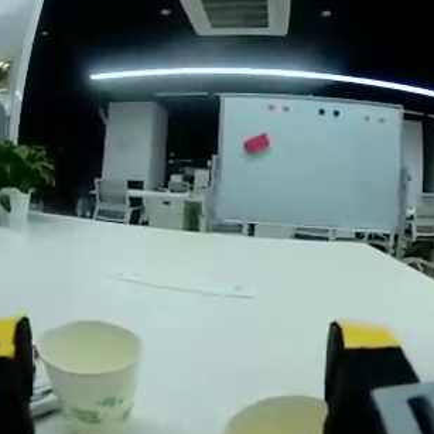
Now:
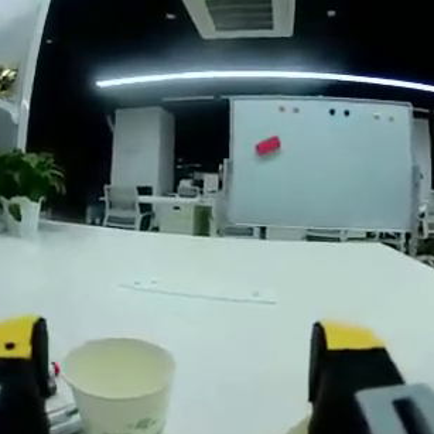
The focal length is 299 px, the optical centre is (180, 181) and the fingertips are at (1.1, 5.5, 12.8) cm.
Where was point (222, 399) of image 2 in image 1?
[193, 386]
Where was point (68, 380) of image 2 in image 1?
[43, 358]
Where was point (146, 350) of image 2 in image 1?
[118, 333]
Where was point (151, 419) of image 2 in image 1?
[118, 397]
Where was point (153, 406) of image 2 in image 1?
[119, 385]
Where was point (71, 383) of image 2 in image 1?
[45, 360]
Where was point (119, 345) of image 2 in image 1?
[93, 327]
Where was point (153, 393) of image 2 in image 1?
[118, 371]
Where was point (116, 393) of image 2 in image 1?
[85, 370]
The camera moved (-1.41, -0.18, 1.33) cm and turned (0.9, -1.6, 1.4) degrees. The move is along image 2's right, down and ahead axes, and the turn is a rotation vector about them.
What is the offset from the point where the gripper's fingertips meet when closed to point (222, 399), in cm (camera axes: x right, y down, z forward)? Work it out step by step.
Match in image 1: (193, 386)
Lens distortion: too large to triangulate
Estimated depth ~ 22.3 cm
Right of the camera ~ 3.9 cm
Down from the camera ~ 20.4 cm
From the fingertips = (right, down, depth) - fingertips = (3.9, 20.4, 22.3) - (1.1, 5.5, 12.8) = (2.8, 14.9, 9.5) cm
Between the fingers? no
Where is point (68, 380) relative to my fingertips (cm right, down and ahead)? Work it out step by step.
Match in image 1: (43, 358)
Lens distortion: too large to triangulate
Estimated depth ~ 13.6 cm
Right of the camera ~ -6.5 cm
Down from the camera ~ 11.6 cm
From the fingertips = (right, down, depth) - fingertips = (-6.5, 11.6, 13.6) - (1.1, 5.5, 12.8) = (-7.6, 6.1, 0.8) cm
Between the fingers? no
